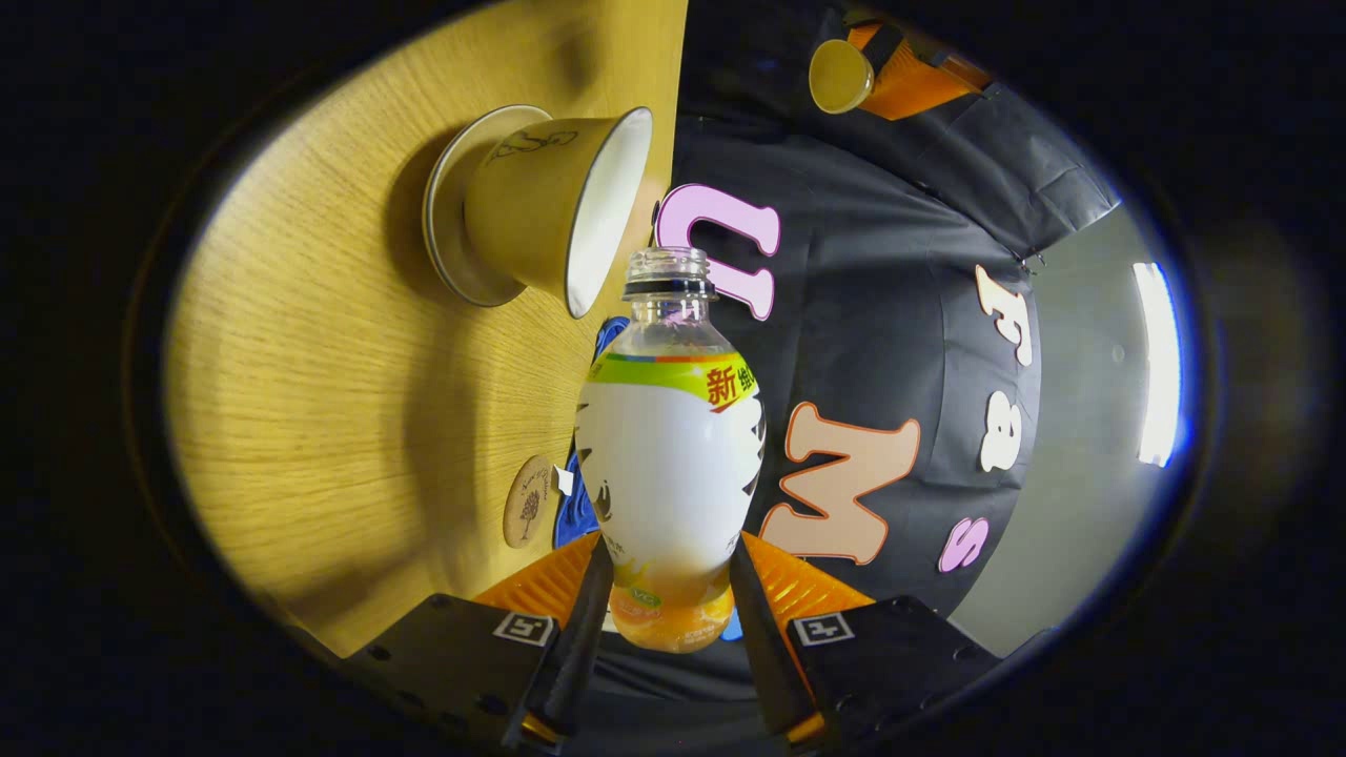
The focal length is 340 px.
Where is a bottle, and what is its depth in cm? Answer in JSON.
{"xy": [670, 424], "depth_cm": 8.0}
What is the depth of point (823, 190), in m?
0.584
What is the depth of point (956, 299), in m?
0.580
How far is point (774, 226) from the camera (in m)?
0.615
